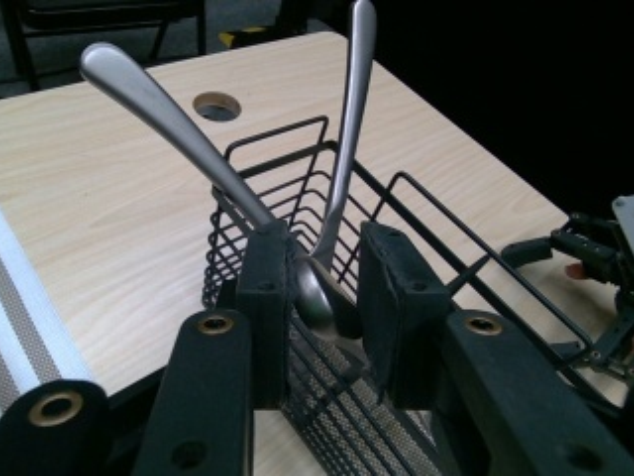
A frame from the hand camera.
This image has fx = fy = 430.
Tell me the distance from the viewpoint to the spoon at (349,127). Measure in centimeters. Approximately 22.4 cm.
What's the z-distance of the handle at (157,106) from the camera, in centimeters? Approximately 16.7 cm.
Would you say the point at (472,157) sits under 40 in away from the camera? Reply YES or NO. YES.
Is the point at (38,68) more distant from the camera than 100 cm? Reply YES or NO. YES.
